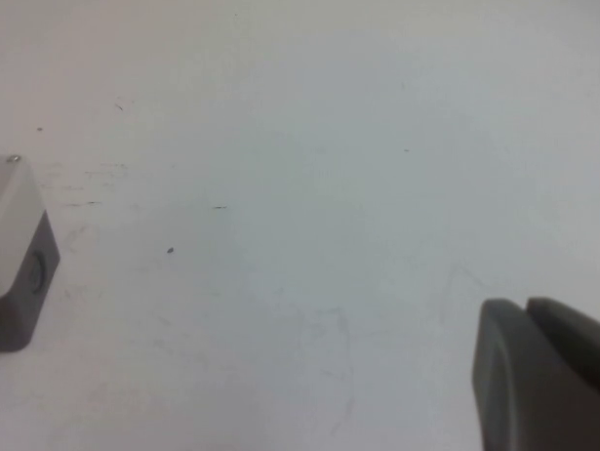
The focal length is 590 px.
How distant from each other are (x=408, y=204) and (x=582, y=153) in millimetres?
137

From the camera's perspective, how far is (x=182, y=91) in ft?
1.56

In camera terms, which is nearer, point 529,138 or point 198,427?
point 198,427

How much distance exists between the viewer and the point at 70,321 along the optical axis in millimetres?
289

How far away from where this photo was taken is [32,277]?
28.2 cm

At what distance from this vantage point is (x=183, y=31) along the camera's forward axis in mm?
565

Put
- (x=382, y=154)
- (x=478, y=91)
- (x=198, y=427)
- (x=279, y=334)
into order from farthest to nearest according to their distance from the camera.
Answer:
(x=478, y=91), (x=382, y=154), (x=279, y=334), (x=198, y=427)

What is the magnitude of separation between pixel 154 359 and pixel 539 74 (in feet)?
1.30

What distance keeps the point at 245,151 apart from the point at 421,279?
161mm

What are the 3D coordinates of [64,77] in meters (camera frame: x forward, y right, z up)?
(0.490, -0.194, 0.122)

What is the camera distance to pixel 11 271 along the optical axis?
0.26 m

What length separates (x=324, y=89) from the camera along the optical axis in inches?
18.85

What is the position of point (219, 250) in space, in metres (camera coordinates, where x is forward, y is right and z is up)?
(0.328, -0.045, -0.014)

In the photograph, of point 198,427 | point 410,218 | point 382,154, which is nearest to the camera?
point 198,427

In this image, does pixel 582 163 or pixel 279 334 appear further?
pixel 582 163

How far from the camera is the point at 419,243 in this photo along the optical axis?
13.13 inches

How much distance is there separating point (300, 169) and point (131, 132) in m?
0.13

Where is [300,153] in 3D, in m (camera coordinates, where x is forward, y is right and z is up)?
(0.405, 0.001, 0.049)

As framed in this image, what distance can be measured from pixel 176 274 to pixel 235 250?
36 millimetres

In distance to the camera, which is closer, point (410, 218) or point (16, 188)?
point (16, 188)

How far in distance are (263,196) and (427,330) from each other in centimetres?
13.7

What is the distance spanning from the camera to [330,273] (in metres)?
0.31

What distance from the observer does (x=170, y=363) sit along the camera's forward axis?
269 mm
